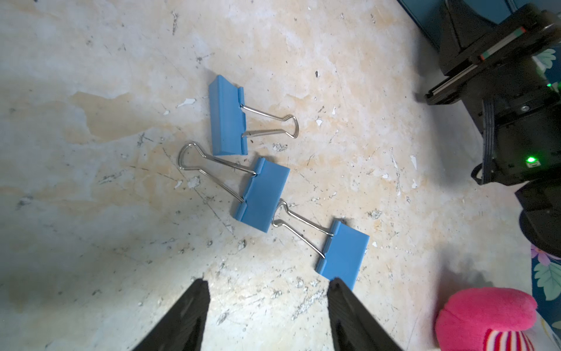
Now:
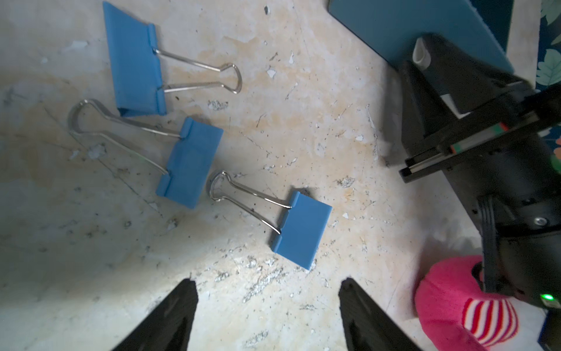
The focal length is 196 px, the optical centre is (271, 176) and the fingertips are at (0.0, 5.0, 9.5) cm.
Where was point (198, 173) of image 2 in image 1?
[269, 203]
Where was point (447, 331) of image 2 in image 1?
out of view
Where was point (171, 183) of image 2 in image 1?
[246, 210]
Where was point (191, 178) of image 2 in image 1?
[263, 207]
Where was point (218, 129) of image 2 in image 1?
[285, 167]
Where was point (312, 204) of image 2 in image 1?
[352, 233]
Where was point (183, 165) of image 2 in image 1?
[255, 195]
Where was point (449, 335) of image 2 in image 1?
out of view
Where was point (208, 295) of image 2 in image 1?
[265, 311]
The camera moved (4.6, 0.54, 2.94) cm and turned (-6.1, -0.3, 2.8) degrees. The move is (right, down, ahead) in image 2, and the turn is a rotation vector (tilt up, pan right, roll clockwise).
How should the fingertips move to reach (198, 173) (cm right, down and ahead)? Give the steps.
Match in image 1: (269, 203)
Lens distortion: small
Corrected for the turn = (269, 203) rotated by (6.1, 0.3, -2.8) degrees = (271, 182)
Parallax in x = 271 - 198 = 73 px
Pixels from centre = 271 - 271 = 0 px
Depth = (focal length * move right - pixels from centre * move ahead) / parallax = (196 * 4.6 - 0 * 2.94) / 73 = (901.6 - 0) / 73 = 901.6 / 73 = 12.4 cm
Right of the camera = (x - centre x) * depth / focal length = (198 - 271) * 12.4 / 196 = -4.6 cm
Down from the camera = (y - centre y) * depth / focal length = (173 - 176) * 12.4 / 196 = -0.2 cm
Offset = (right, down, depth) - fingertips = (-4.6, -0.2, 12.4) - (0.0, 5.0, 9.5) = (-4.6, -5.2, 2.9) cm
Between the fingers? no
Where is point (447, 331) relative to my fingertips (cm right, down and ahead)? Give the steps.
Match in image 1: out of view, so can't triangulate
Estimated depth ≈ 20.6 cm
Right of the camera ≈ 18.6 cm
Down from the camera ≈ 15.3 cm
Offset = (right, down, depth) - fingertips = (18.6, 15.3, 20.6) - (0.0, 5.0, 9.5) = (18.6, 10.3, 11.1) cm
Between the fingers? no
